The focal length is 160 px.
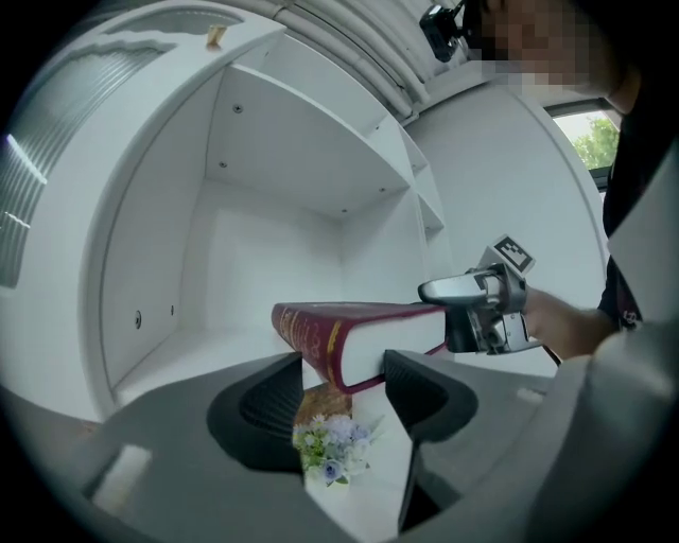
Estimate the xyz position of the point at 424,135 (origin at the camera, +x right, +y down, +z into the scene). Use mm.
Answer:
(610, -991, 869)

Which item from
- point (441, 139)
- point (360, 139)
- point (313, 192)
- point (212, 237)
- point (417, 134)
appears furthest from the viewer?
point (417, 134)

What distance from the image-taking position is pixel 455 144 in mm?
721

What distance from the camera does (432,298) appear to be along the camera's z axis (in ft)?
0.510

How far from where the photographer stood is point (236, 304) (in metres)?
0.273

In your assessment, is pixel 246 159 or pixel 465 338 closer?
pixel 465 338

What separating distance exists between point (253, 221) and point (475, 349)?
459mm

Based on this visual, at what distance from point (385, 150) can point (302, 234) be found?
1.119ft

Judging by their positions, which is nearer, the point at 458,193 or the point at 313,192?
the point at 313,192

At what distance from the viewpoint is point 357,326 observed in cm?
9.2

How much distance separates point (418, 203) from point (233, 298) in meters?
0.445

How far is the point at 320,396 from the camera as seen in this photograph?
0.420 m

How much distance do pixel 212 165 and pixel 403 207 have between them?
40.8cm

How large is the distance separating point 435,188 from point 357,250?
0.451 m

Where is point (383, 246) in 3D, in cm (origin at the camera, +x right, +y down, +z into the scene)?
(10.2, -6.0, 37.2)

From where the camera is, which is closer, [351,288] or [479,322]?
[479,322]

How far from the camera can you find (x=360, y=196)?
370 millimetres

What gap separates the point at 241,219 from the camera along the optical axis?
0.298m

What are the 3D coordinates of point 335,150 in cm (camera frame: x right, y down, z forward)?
(-0.8, -20.8, 23.5)

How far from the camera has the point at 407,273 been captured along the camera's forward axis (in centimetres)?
32.1

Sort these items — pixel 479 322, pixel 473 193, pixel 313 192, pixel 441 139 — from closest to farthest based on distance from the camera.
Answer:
1. pixel 479 322
2. pixel 313 192
3. pixel 473 193
4. pixel 441 139

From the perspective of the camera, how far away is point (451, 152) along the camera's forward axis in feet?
2.443

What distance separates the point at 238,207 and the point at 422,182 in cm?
67.3
